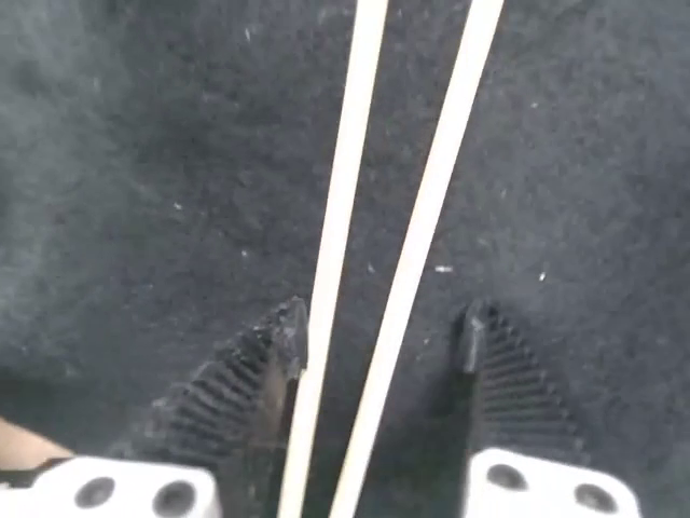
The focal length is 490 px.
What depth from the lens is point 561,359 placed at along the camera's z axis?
12.7cm

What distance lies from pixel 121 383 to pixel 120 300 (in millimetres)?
24

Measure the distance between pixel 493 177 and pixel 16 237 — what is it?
11.9cm

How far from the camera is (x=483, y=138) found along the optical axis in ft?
0.374

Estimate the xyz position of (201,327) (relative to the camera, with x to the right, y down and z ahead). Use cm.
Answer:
(-3.6, 2.0, 12.9)

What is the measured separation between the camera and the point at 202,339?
130 millimetres

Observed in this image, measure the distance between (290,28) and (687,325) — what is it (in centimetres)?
12.1

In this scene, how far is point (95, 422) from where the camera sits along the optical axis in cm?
13.7

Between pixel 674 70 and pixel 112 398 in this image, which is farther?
pixel 112 398

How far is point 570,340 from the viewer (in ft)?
0.412

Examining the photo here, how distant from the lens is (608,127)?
0.112 m

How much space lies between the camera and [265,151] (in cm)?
11.7

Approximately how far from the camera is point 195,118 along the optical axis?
11.5 centimetres

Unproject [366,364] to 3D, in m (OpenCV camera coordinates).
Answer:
(0.007, 0.030, 0.130)

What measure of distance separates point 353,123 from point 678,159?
76 millimetres

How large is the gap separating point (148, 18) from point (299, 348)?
0.084m

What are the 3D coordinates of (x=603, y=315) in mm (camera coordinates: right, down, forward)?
(66, 16, 124)

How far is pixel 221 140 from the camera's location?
0.382 ft

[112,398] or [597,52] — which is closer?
[597,52]
